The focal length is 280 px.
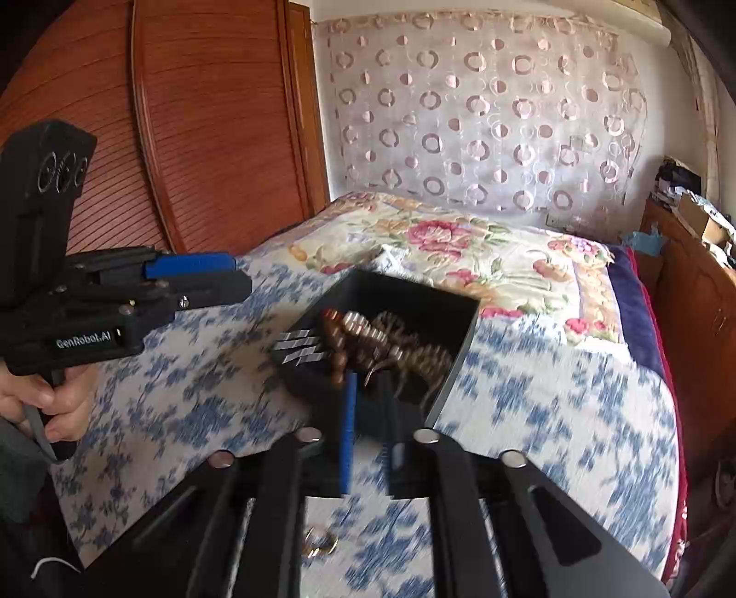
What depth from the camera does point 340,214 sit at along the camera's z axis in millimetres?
1214

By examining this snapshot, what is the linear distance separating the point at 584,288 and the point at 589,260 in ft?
0.82

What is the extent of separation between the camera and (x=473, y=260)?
922 mm

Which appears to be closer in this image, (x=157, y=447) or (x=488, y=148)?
(x=157, y=447)

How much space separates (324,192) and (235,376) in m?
2.24

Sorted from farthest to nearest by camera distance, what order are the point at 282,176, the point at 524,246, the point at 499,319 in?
the point at 282,176 > the point at 524,246 > the point at 499,319

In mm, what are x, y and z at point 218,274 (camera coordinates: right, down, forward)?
(-76, -18, 132)

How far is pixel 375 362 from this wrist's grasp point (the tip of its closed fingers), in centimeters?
8.8

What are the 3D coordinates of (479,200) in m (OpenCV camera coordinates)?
(0.801, -0.778, 1.794)

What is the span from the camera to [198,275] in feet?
0.41

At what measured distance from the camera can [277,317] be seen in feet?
1.05

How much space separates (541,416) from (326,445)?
198mm

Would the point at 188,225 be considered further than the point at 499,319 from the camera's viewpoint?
Yes

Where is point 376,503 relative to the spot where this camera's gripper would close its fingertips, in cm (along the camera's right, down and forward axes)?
(0.6, 9.4, 3.0)

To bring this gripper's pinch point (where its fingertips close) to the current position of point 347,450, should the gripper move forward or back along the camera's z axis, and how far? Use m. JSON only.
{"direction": "back", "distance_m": 0.053}

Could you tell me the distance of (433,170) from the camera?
181.9cm

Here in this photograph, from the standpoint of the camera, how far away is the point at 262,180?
105.3cm

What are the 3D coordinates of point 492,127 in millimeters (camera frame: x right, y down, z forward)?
(820, -1187, 1426)

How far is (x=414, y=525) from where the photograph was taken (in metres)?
0.14

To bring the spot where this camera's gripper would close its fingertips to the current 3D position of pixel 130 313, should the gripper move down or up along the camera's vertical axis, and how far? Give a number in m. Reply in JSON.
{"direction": "up", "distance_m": 0.035}

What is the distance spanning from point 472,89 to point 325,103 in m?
1.14

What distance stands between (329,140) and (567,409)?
238.2 centimetres

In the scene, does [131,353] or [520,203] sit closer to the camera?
[131,353]

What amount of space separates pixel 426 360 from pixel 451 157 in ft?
6.26

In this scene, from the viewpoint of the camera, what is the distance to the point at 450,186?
1.83 m

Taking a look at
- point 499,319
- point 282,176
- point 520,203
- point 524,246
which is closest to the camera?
point 499,319

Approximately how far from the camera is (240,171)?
3.074 feet
